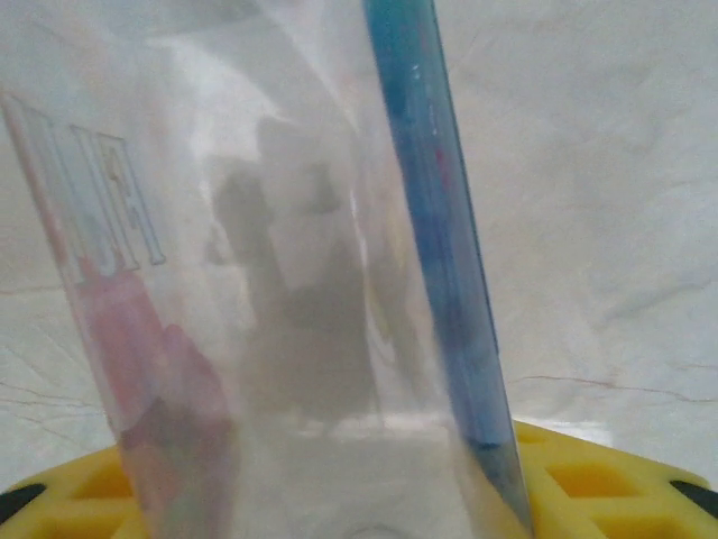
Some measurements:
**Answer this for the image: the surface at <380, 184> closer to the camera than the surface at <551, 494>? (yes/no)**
No.

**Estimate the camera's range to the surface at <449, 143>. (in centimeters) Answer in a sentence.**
Looking through the camera, the surface at <449, 143> is about 11.9 cm away.

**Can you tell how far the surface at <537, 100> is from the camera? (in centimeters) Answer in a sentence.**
The image puts the surface at <537, 100> at a depth of 11.9 cm.

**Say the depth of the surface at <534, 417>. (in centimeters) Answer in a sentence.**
The surface at <534, 417> is at a depth of 12.8 cm.

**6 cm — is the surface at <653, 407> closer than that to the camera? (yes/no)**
No.

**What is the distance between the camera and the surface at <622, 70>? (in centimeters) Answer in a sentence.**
The depth of the surface at <622, 70> is 11.9 cm.

